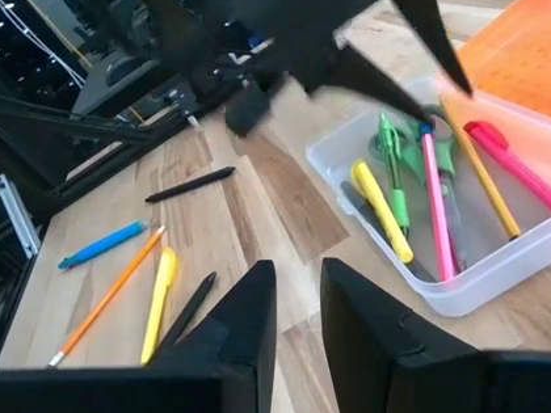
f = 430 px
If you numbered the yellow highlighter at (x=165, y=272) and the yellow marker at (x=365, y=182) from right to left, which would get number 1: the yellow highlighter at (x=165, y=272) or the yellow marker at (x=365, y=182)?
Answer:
the yellow marker
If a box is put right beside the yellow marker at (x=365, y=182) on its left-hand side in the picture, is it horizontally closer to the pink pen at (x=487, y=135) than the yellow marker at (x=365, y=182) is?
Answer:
no
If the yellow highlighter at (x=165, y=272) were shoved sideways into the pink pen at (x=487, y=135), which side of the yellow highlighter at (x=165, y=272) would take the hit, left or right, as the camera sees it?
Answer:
right
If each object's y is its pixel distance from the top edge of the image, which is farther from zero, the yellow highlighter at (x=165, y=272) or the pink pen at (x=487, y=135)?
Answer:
the yellow highlighter
